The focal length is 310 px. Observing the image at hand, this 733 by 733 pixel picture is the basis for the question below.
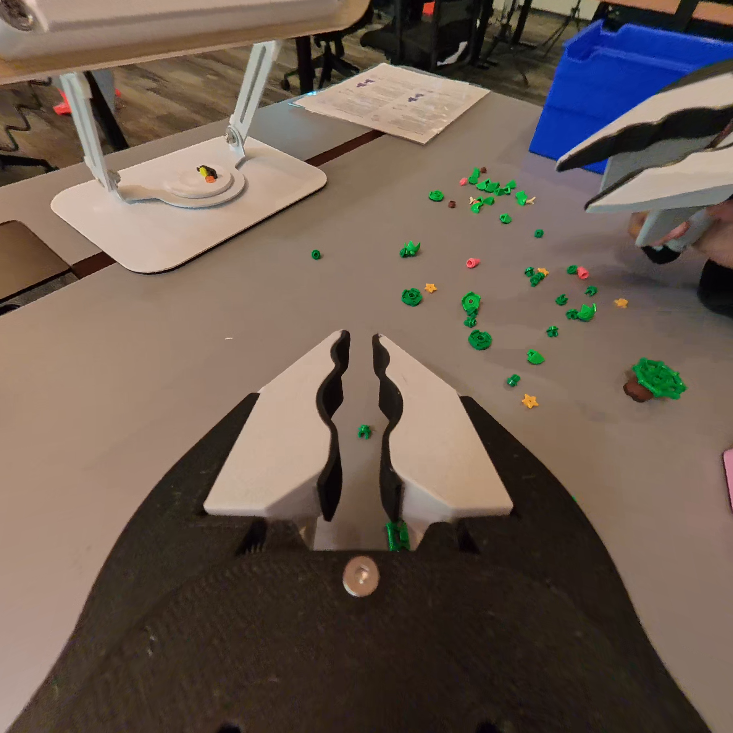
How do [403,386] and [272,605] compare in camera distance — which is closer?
[272,605]

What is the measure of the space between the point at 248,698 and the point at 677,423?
0.890 feet

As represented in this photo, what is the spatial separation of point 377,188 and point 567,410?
0.957ft

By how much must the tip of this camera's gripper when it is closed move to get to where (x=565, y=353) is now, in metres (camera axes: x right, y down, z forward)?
(0.147, 0.005, 0.075)

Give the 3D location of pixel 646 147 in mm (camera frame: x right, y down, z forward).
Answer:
(168, -131, 184)

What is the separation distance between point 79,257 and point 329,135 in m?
0.327

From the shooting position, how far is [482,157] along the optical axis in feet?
1.317

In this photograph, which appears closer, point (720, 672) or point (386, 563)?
point (386, 563)

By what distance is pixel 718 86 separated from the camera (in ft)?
0.563

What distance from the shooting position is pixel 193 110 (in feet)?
6.933

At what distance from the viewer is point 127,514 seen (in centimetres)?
15.3

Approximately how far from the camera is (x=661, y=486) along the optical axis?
17.6 centimetres

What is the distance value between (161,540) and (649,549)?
21.8cm

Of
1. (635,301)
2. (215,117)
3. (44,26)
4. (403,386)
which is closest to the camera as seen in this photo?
(403,386)

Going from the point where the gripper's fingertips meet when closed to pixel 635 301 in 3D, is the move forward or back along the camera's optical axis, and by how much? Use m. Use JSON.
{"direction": "forward", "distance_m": 0.112}

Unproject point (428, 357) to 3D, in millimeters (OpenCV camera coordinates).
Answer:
(44, -6, 218)

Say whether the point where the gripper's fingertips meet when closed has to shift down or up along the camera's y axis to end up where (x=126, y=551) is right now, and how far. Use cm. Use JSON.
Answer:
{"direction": "down", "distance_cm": 4.9}

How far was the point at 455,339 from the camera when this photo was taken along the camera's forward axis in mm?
229

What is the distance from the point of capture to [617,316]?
25.3 centimetres

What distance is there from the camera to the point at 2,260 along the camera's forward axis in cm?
24.3

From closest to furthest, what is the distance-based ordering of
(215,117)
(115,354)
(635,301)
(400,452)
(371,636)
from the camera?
(371,636) → (400,452) → (115,354) → (635,301) → (215,117)

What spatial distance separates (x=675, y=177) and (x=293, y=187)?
0.994 feet

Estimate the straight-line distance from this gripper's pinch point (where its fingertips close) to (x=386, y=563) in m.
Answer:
0.112

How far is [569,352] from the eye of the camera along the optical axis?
0.228m

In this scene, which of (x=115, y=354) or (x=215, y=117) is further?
(x=215, y=117)

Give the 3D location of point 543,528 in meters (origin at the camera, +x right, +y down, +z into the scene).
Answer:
(0.035, 0.032, 0.061)

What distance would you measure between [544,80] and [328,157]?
3.931 m
